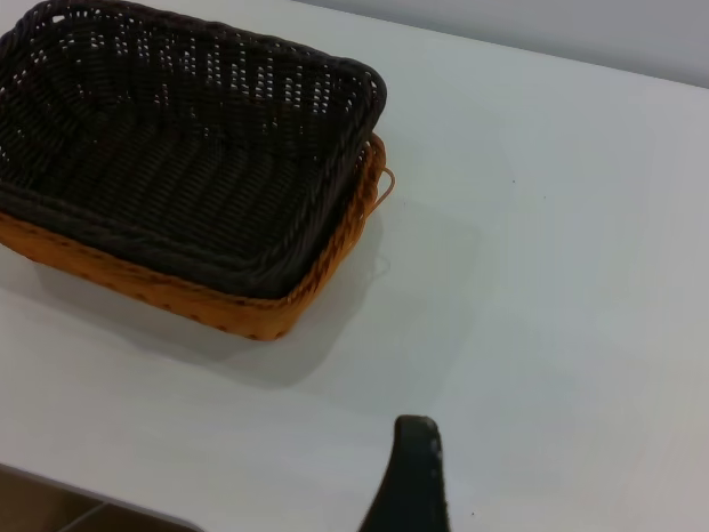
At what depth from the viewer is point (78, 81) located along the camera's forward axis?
0.609 meters

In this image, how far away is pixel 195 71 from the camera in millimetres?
569

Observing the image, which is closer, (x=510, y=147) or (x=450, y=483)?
(x=450, y=483)

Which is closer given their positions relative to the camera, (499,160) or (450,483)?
(450,483)

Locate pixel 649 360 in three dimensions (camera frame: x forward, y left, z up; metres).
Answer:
(0.537, -0.225, -0.072)

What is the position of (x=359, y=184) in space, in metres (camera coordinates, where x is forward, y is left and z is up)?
(0.516, -0.003, 0.061)

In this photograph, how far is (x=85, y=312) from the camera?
53.9cm

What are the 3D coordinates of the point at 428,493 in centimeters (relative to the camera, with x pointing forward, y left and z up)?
(9.8, -1.0, -3.2)

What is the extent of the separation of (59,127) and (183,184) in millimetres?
121

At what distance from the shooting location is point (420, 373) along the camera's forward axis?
521 millimetres

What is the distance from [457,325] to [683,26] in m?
0.421

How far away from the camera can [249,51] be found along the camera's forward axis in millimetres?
535

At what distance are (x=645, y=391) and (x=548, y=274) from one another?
11.7cm

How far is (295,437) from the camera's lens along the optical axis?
1.601ft

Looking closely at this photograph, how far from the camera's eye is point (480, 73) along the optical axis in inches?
28.50

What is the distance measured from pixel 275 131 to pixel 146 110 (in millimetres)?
127

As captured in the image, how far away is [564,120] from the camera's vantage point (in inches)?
27.08

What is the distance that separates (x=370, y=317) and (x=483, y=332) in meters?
0.089

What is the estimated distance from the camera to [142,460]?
0.474m

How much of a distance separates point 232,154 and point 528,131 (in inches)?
11.22
